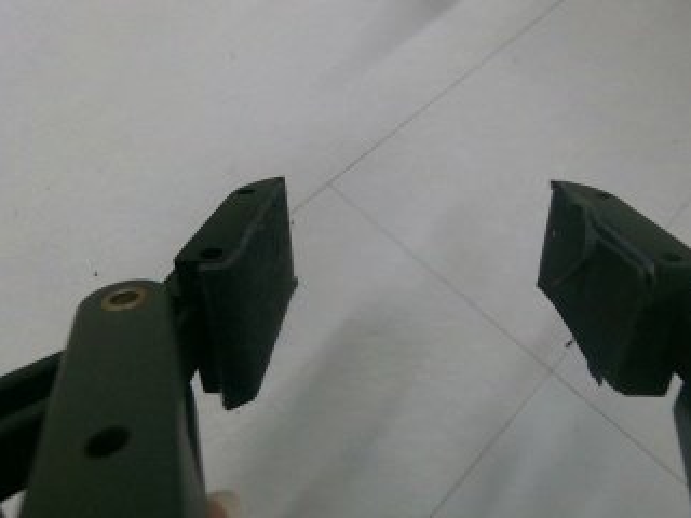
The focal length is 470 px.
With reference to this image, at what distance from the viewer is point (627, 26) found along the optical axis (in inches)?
7.27

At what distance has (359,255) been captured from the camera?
0.149 metres

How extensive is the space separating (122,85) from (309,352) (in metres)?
0.138

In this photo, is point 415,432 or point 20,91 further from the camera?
point 20,91

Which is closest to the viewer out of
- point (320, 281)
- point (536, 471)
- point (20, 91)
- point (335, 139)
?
point (536, 471)

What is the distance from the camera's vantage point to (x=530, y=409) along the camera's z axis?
12.2 cm

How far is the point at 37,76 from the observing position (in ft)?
0.661

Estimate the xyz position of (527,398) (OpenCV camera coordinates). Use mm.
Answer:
(50, 38, 123)

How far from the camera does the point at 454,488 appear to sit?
11.5 cm

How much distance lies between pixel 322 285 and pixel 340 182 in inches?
1.54

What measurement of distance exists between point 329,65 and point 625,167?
0.388 ft

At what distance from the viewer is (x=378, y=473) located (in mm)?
118

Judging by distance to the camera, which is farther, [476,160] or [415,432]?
[476,160]

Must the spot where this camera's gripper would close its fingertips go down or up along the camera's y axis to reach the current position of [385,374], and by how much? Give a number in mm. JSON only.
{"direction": "down", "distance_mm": 37}

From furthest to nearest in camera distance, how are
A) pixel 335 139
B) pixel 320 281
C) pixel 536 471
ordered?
pixel 335 139 > pixel 320 281 > pixel 536 471

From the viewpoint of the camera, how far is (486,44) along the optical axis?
0.616 feet

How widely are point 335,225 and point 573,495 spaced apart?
0.101m

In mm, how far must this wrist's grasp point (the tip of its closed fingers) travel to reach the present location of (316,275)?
47

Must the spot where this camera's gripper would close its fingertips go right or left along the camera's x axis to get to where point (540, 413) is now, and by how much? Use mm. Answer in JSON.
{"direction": "right", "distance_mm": 38}

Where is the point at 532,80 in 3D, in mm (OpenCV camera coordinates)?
(73, -69, 176)

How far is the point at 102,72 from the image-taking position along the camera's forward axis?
0.199 meters

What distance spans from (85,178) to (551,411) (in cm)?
17.0

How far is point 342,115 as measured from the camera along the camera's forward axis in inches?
6.96

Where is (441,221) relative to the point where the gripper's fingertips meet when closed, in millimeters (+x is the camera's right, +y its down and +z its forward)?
(17, -8, 45)

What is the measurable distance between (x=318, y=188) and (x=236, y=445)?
84 millimetres

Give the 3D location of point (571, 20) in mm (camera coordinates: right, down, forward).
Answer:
(95, -101, 189)

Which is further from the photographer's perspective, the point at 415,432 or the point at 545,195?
the point at 545,195
